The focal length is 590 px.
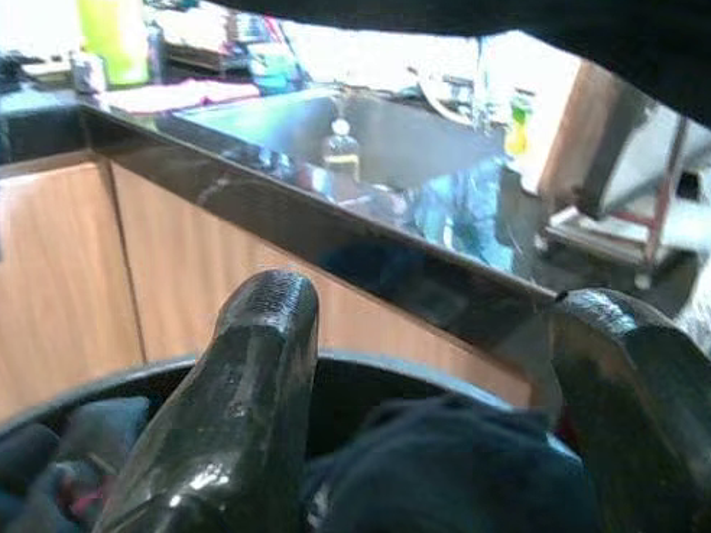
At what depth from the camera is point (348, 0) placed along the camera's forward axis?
14.4cm

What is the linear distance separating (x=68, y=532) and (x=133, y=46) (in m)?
1.083

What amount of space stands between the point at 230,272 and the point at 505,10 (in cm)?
83.8

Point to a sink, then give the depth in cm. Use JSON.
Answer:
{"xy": [338, 142], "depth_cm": 113.4}

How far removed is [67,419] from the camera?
0.261 metres

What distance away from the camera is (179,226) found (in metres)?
0.982

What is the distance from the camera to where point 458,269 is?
23.06 inches

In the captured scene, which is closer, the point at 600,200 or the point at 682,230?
the point at 600,200

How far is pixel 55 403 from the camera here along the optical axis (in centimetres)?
26.6

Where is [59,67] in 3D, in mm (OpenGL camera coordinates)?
(-590, 399, -1186)

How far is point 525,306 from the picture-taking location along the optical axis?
1.782 ft

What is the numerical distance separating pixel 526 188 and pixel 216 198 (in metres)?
0.449

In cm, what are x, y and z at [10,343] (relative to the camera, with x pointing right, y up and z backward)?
(-63.4, -14.0, -111.9)

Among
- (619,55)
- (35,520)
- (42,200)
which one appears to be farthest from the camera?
(42,200)

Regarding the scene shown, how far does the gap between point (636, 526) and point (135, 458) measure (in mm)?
58

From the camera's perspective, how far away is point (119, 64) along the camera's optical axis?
1.112 metres

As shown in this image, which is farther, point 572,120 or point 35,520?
point 572,120

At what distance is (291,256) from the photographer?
2.642ft
